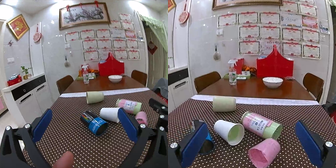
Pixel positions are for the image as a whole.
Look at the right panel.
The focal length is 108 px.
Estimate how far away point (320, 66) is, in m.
1.26
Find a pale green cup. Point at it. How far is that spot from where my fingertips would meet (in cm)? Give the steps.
Where the fingertips would meet: at (252, 121), depth ≈ 12.9 cm
Pale green cup: at (224, 103), depth ≈ 48.5 cm
Ahead = object depth - fingertip depth = 48.5 - 12.9 = 35.6 cm
Right of the fingertips ≈ -12.9 cm
Down from the fingertips ≈ 2.1 cm
Distance = √(ahead² + right² + down²) = √(35.6² + (-12.9)² + 2.1²) = 37.9 cm
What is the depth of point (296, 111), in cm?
50.7
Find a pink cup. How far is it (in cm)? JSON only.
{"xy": [264, 153], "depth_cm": 22.6}
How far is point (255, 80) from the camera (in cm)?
105.4
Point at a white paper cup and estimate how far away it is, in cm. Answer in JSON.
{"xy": [229, 131], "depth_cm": 28.9}
